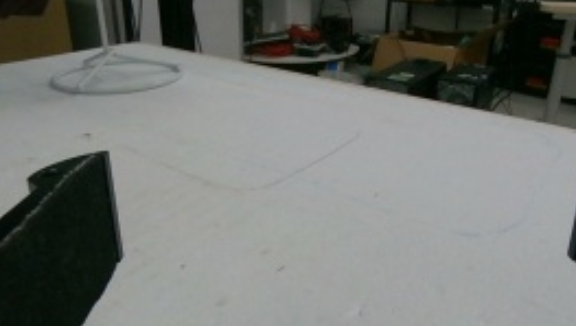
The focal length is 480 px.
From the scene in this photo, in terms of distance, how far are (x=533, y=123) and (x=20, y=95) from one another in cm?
47.2

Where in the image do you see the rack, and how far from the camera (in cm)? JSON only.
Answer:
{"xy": [117, 73], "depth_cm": 54.4}

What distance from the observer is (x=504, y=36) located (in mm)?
2585

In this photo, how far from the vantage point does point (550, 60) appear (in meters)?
2.477

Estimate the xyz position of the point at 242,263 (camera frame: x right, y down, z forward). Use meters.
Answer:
(-0.021, 0.046, 0.220)

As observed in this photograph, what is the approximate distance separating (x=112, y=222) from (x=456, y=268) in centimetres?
17.0

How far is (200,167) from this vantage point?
314mm

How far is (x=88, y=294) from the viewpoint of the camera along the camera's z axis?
81 mm

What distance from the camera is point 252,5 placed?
2945 millimetres

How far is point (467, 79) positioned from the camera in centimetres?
170.4

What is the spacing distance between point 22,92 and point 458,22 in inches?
119.44

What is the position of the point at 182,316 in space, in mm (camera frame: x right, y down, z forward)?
(-41, 60, 190)

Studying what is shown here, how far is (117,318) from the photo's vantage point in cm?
18.9

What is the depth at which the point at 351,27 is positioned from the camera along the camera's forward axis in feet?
10.953

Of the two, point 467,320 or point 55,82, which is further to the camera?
point 55,82

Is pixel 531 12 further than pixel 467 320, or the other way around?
pixel 531 12

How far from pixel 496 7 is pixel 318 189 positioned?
2.872 metres

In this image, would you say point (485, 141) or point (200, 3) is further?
point (200, 3)
